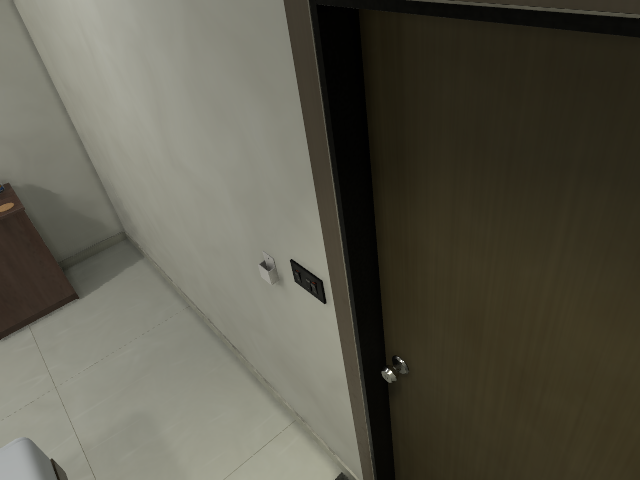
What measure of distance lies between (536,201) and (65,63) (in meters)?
2.689

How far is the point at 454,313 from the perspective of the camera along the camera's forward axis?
1.084 metres

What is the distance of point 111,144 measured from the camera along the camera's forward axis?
105.33 inches

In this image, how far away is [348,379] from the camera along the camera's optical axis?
1.553 m

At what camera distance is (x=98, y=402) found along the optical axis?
2660 millimetres

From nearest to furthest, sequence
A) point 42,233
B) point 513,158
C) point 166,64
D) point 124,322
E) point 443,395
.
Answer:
point 513,158, point 443,395, point 166,64, point 124,322, point 42,233

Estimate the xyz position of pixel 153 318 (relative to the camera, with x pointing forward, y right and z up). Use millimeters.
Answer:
(3144, -1123, -529)

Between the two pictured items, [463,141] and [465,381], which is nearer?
[463,141]

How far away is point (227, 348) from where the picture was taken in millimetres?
2847

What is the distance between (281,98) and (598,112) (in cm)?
63.4

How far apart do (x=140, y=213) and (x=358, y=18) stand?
2.484 m

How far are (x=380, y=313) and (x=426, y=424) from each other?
42.7 centimetres

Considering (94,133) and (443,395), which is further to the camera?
(94,133)

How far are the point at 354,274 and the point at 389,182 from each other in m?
0.275

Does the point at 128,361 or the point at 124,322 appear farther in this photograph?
the point at 124,322

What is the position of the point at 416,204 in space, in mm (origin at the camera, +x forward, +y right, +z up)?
(1000, 207, 76)

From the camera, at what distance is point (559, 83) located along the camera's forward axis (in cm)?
64.3

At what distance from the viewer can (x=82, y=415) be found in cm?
260.5

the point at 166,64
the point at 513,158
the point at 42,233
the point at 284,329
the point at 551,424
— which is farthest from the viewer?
the point at 42,233

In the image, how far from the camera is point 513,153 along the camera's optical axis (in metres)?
0.753

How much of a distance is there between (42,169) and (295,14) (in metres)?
3.153

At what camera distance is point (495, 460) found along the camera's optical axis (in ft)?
4.137

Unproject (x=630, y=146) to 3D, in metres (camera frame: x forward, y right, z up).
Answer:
(0.611, 0.407, 0.123)
